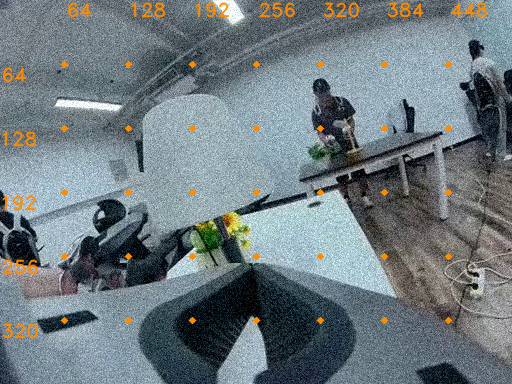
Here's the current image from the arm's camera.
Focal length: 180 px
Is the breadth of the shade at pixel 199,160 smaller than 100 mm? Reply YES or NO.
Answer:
NO.
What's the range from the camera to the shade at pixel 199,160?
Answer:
218 mm.
